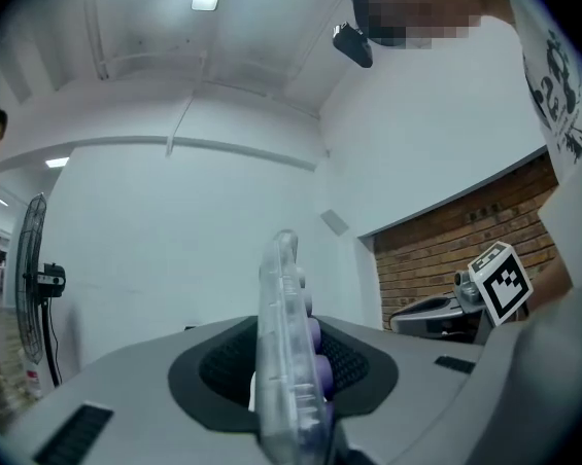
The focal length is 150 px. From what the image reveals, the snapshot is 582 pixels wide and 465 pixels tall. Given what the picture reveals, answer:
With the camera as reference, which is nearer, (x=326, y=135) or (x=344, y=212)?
(x=344, y=212)

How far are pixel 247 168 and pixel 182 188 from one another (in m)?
0.535

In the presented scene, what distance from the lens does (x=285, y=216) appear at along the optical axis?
121.3 centimetres

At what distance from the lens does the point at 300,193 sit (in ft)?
4.455

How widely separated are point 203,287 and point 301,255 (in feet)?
2.313

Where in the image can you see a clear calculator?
(286, 340)

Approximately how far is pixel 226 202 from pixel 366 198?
1075mm

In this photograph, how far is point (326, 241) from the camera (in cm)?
130.5

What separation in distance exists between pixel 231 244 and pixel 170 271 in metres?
0.409

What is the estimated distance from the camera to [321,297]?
1.109 metres

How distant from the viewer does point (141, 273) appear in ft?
2.181

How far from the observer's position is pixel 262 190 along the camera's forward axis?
1.200 metres

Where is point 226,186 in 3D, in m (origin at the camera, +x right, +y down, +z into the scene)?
(-0.477, -0.345, 1.079)

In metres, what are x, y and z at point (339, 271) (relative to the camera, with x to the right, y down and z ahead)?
(0.411, 0.324, 1.265)

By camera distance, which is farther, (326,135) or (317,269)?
(326,135)

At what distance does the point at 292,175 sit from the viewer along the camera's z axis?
4.577 feet

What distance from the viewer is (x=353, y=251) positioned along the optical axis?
47.50 inches
